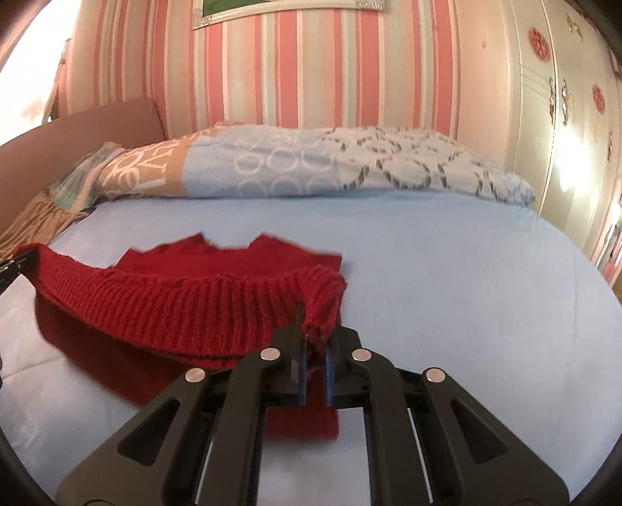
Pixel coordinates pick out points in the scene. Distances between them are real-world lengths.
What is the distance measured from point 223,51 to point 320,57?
26.59 inches

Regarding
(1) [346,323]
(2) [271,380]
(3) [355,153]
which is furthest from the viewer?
(3) [355,153]

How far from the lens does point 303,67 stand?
122.0cm

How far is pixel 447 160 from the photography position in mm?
697

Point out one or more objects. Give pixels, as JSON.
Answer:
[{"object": "white wardrobe", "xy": [563, 116]}]

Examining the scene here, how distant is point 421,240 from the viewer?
460 millimetres

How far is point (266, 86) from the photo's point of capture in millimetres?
1307

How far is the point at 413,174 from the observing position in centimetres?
62.4

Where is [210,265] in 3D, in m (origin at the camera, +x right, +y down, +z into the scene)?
(-0.169, 0.027, 0.376)

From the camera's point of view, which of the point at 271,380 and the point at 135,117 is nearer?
the point at 271,380

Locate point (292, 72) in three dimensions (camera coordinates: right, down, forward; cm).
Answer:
(-12.0, -113.9, 124.3)

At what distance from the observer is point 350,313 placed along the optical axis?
0.310m

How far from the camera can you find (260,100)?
136.1 cm

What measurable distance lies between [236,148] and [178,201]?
0.848 feet

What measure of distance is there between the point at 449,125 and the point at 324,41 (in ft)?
3.326

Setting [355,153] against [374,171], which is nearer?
[374,171]

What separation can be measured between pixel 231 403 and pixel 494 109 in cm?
147.0

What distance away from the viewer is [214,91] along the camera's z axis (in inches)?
52.21
